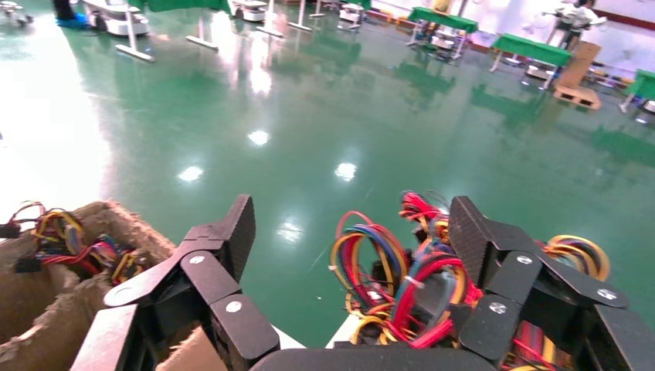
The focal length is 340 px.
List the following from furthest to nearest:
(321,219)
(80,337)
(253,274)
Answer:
(321,219) → (253,274) → (80,337)

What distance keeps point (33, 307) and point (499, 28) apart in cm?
767.4

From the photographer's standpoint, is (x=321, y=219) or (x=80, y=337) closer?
(x=80, y=337)

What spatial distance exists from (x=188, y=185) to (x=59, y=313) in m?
1.661

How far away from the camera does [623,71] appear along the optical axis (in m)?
5.761

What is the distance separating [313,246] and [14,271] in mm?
1390

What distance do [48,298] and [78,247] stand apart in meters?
0.096

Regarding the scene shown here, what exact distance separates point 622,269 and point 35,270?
2.864 m

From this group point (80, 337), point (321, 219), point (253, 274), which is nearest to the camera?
point (80, 337)

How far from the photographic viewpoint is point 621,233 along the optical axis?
2.430 meters

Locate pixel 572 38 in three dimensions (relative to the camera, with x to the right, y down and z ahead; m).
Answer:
(3.998, -2.495, 5.497)

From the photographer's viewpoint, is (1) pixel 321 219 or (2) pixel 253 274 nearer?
(2) pixel 253 274

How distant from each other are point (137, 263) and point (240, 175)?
1716 mm

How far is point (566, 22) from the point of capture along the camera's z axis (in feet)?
17.787

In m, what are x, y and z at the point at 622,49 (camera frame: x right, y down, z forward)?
(4.956, -2.379, 5.655)

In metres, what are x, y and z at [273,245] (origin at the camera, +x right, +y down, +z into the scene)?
(-0.289, 0.283, 1.711)

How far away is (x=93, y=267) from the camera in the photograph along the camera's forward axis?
429 mm

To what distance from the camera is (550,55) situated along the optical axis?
5162 mm

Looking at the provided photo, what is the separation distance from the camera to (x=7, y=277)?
40.0 cm

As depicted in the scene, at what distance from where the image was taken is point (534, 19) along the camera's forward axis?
602.0 centimetres

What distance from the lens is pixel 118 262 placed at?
41.7 centimetres

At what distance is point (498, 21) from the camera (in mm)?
6330
